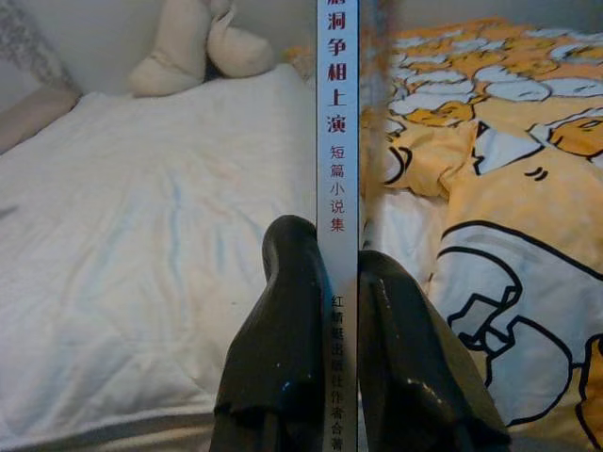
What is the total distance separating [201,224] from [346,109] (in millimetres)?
474

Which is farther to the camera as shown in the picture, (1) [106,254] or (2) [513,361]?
(1) [106,254]

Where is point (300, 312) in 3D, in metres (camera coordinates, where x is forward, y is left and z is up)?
(0.066, 0.001, -0.015)

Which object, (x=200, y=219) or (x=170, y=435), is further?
(x=200, y=219)

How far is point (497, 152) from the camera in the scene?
17.56 inches

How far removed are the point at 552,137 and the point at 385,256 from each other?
582 mm

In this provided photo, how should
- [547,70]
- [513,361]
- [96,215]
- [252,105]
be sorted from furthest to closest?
[252,105] > [547,70] > [96,215] > [513,361]

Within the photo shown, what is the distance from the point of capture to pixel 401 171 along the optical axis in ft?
1.592

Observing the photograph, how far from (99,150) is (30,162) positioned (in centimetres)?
16.1

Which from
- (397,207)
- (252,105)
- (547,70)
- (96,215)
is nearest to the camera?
(397,207)

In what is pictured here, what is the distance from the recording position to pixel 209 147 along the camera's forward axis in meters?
0.776

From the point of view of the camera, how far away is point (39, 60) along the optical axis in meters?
1.229

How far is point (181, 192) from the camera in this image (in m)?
0.621

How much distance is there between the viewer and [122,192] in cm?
65.4

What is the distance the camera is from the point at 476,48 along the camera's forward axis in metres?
1.069

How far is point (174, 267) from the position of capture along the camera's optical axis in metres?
0.455

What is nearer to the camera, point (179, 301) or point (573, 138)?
point (179, 301)

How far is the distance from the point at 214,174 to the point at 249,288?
0.308 metres

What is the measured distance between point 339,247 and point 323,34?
4.3cm

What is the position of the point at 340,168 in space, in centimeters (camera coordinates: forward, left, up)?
(8.0, -0.7, 1.2)

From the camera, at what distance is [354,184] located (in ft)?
0.261

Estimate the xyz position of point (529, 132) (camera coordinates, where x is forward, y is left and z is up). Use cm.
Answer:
(57.0, -33.6, 14.2)

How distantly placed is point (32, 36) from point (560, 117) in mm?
1492
